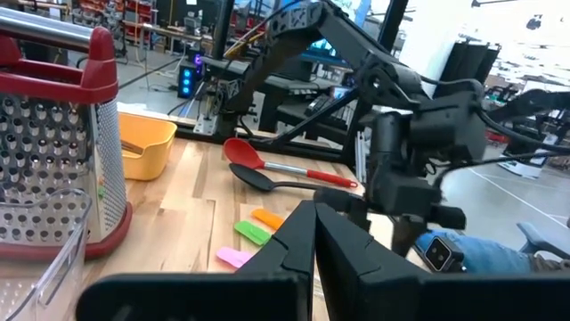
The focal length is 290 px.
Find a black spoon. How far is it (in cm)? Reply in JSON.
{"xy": [256, 179], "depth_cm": 48.8}
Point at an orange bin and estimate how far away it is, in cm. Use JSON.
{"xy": [147, 133], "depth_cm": 48.9}
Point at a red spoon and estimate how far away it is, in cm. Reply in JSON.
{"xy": [240, 152], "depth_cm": 54.0}
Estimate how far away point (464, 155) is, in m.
0.284
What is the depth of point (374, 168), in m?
0.336
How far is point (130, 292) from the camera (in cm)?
3.5
